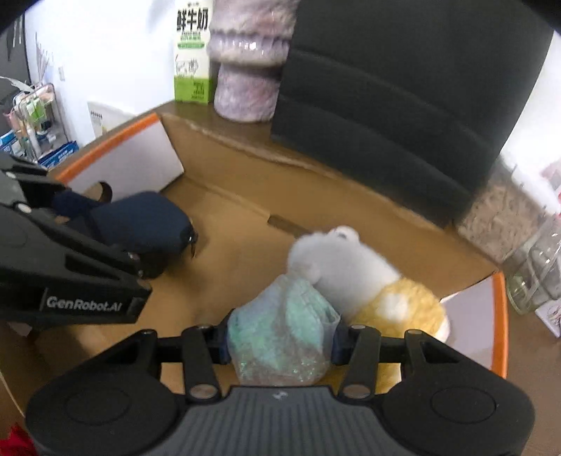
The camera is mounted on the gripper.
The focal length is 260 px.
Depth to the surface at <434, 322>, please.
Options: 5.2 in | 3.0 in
5.2 in
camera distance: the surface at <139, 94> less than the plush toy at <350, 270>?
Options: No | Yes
No
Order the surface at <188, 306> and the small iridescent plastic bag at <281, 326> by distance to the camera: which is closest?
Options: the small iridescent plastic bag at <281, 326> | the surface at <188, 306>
the small iridescent plastic bag at <281, 326>
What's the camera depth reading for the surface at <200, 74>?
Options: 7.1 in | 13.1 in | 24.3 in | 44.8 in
13.1 in
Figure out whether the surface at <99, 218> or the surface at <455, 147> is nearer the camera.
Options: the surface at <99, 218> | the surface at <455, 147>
the surface at <99, 218>
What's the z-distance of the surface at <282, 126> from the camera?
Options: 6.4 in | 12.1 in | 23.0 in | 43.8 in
12.1 in
